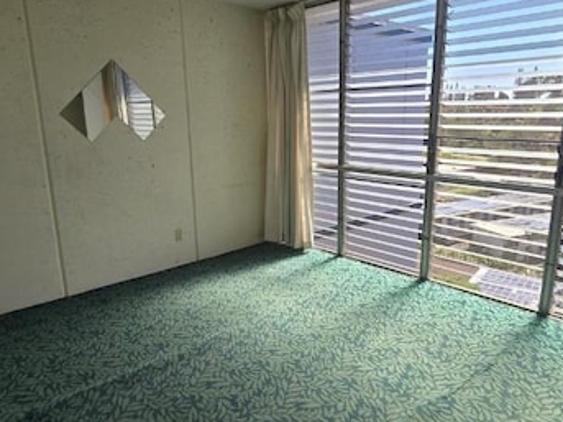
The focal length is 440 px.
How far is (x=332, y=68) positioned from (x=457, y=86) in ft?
3.89

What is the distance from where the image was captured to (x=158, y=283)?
3.68m

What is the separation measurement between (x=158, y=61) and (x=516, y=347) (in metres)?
3.28

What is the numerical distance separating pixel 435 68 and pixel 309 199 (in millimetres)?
1665

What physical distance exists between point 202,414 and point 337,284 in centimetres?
173

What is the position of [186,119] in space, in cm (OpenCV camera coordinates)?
(-83, -79, 387)

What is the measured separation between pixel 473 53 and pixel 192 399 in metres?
2.78

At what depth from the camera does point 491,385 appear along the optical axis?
2257 mm

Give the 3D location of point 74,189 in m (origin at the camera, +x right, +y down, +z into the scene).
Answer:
(-1.54, -0.15, 3.31)

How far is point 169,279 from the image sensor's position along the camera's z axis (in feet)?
12.3

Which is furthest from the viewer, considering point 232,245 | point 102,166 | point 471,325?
point 232,245

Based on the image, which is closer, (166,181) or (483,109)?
(483,109)

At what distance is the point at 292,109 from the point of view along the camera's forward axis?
4.13 m

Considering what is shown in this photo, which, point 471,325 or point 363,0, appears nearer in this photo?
point 471,325

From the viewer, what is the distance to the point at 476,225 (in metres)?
3.22

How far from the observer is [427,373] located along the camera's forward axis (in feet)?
7.77

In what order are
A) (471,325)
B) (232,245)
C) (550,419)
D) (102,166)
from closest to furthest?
(550,419)
(471,325)
(102,166)
(232,245)

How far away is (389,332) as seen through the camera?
9.18 ft

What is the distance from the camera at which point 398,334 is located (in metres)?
2.78

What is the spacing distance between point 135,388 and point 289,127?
2.70 m

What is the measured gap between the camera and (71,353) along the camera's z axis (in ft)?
8.58

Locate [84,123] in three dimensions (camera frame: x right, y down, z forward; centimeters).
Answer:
(-145, -64, 330)

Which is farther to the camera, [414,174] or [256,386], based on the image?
[414,174]
